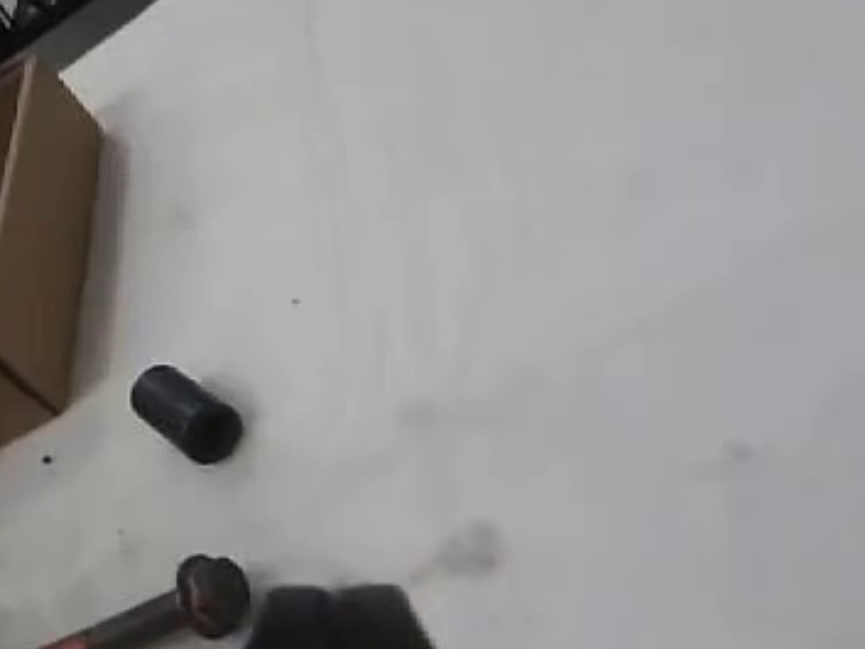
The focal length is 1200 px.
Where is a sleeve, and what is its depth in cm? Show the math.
Position in the image: (189, 412)
Edges: (166, 439), (205, 388)
Size in pixels = sqrt((205 - 166)**2 + (439 - 388)**2) = 64 px
True size ~ 1.7 cm
Depth = focal length * true size / size in pixels = 1200 * 1.7 / 64 = 31.9 cm
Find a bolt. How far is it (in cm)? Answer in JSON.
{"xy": [133, 623], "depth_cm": 29.7}
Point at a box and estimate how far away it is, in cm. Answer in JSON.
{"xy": [37, 251], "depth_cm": 39.4}
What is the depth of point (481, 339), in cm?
28.9
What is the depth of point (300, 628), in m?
0.105
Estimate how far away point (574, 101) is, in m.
0.318
